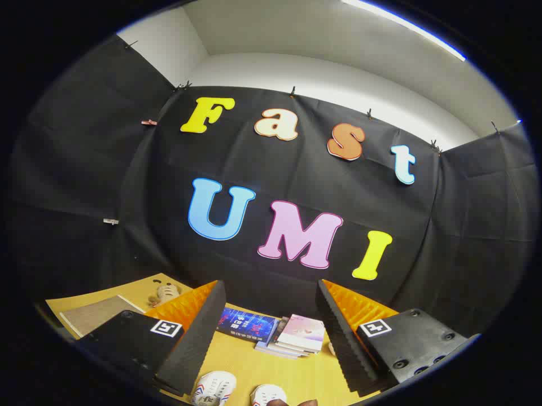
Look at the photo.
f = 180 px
1. What's the length of the vector from the dark blue book at (246, 324) to the small plush toy at (165, 292) (m)? A rough figure will do. Answer in a sentence.
It comes to 0.37 m.
2. What's the length of the vector from the surface at (148, 190) to the surface at (335, 107) (m)? A rough figure will do. Answer in a sentence.
It comes to 1.36 m.
3. What's the length of the vector from the surface at (342, 123) to the surface at (410, 211) (m)? A rough figure will do. Answer in a sentence.
It comes to 0.73 m.
4. What's the length of the vector from the surface at (330, 78) to the surface at (206, 173) (m)? A rough figure will do. Answer in a sentence.
It comes to 1.31 m.
5. whether the small plush toy at (165, 292) is farther from the viewer than the surface at (330, 78)
no
6. Which one is closer up, the dark blue book at (246, 324) or the surface at (342, 123)? Answer in a sentence.
The dark blue book at (246, 324) is in front.
